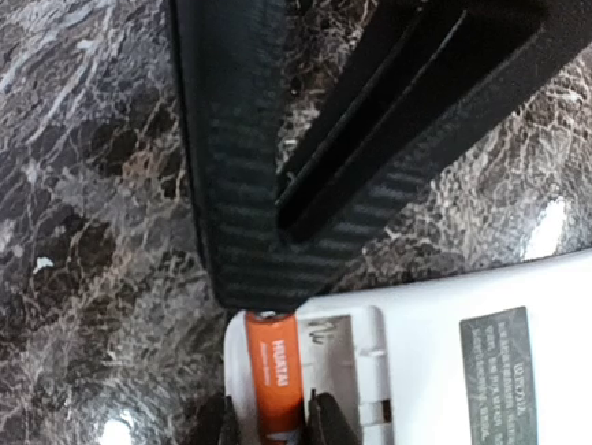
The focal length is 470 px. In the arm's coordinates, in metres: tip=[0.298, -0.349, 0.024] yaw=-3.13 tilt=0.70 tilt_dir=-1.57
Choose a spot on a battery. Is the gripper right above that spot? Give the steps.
Battery: at (271, 334)
Going straight down, the gripper lands at: (272, 402)
Error right in the image ≈ -0.001 m
Error up in the image ≈ 0.019 m
Image right, in the arm's axes = (cos(yaw), sin(yaw)) = (cos(-3.13), sin(-3.13)) = (-1.000, -0.012)
Image up, in the arm's axes = (-sin(yaw), cos(yaw)) = (0.012, -1.000)
Move = error right * image right + error up * image up = -0.001 * (-1.000, -0.012) + 0.019 * (0.012, -1.000) = (0.001, -0.019) m
Target = tip + move = (0.298, -0.349) + (0.001, -0.019) = (0.299, -0.368) m
Distance to move = sqrt(0.001^2 + (-0.019)^2) = 0.019 m
Lined up (within 0.02 m)? 0.019 < 0.02, so yes
